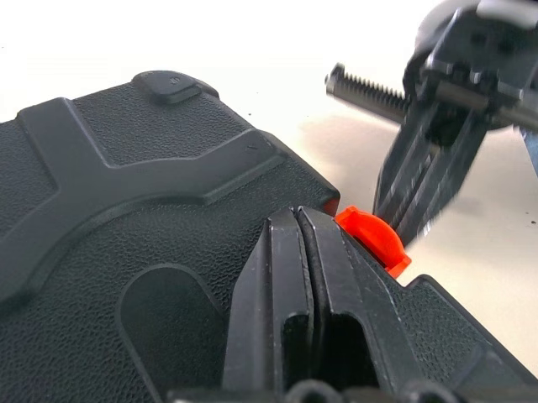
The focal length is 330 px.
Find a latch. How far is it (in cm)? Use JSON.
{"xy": [375, 242], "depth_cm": 10.5}
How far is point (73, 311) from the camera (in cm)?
8.3
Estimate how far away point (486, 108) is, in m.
0.122
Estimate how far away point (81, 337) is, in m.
0.079
